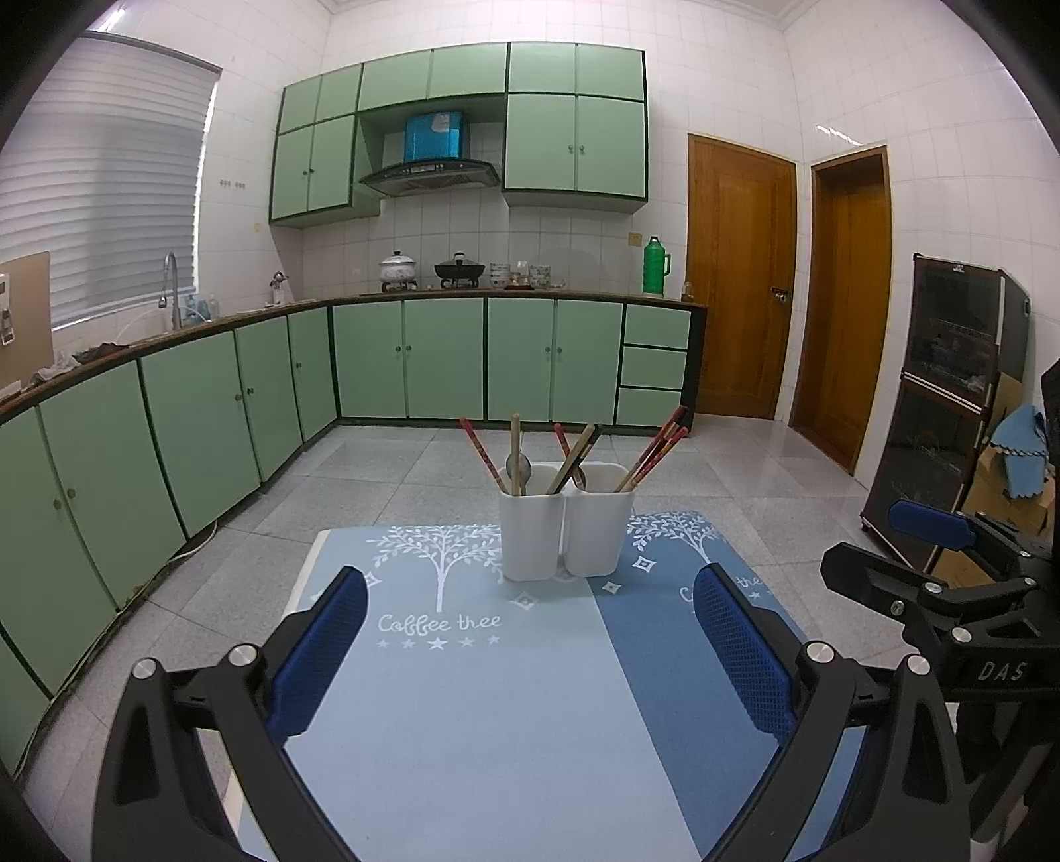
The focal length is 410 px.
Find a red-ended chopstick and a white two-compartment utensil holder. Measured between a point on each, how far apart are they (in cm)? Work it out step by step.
Red-ended chopstick: at (656, 459), depth ≈ 40.8 cm
White two-compartment utensil holder: at (531, 519), depth ≈ 42.3 cm
Offset in the image plane ≈ 14.5 cm
Depth offset = 42.3 − 40.8 = 1.5 cm
Straight-line distance = √(offset in the image plane² + depth offset²) = √(14.5² + 1.5²) = 14.6 cm
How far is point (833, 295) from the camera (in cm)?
212.9
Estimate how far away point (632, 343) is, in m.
2.086
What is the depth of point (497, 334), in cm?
211.0
